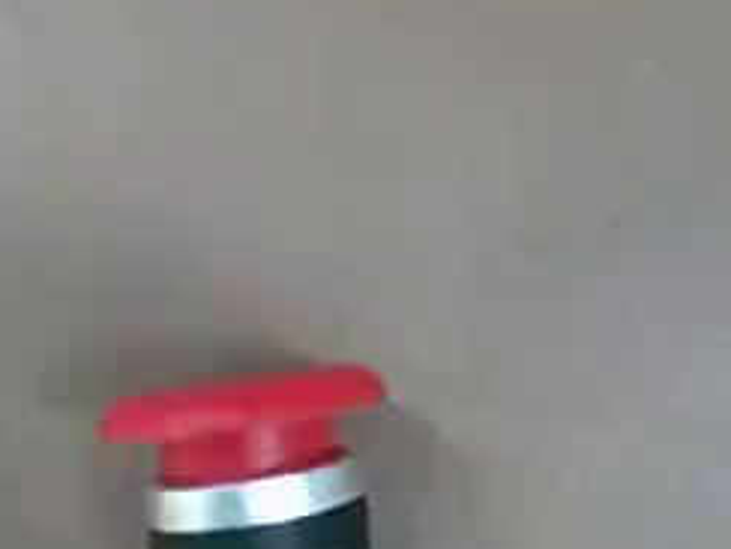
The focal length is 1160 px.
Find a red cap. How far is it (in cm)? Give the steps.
Position in the image: (220, 433)
Endpoints: (237, 378), (252, 479)
Size in pixels = sqrt((252 - 237)^2 + (479 - 378)^2) = 102 px
Actual size: about 1.3 cm
Distance from the camera = focal length * actual size / size in pixels = 1160 * 1.3 / 102 = 14.8 cm
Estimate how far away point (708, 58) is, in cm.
17.6
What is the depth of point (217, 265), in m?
0.173
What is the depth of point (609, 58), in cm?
17.6
